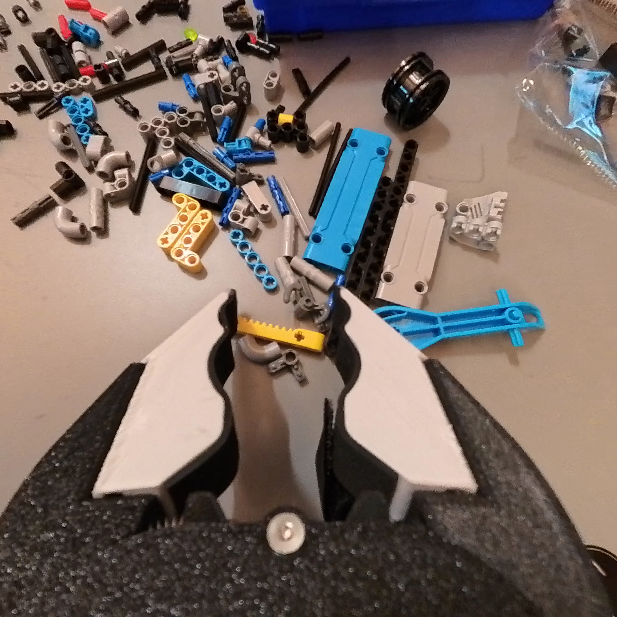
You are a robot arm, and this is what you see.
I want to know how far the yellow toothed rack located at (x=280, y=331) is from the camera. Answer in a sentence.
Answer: It's roughly 15.4 cm from the lens.
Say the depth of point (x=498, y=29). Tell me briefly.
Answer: About 23.9 cm from the camera.
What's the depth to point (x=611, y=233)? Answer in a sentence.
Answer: The camera is 19.2 cm from point (x=611, y=233).
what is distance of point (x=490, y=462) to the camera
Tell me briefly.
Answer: Estimated at 6.7 cm.
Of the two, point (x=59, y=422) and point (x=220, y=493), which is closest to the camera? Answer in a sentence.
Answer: Point (x=220, y=493) is the nearer one.
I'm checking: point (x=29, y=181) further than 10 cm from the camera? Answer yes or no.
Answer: Yes
